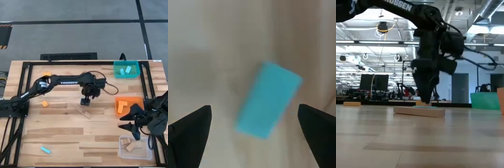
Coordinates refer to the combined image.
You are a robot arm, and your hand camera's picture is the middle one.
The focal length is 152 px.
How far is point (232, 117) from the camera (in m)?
0.14
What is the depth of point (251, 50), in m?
0.12
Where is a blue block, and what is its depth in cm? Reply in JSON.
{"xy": [267, 100], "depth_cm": 12.4}
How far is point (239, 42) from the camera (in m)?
0.12
